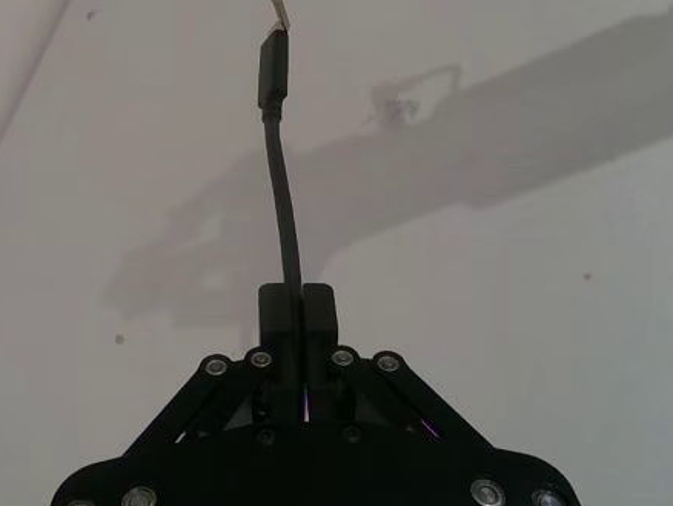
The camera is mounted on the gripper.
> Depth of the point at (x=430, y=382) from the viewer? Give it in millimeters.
239 millimeters
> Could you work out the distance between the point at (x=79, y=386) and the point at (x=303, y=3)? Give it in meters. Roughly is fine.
0.26 meters
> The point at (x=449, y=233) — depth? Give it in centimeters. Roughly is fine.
27 centimeters
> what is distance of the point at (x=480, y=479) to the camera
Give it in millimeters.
110 millimeters
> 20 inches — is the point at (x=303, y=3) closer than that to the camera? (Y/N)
Y
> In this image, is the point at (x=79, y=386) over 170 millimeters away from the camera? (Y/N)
Y
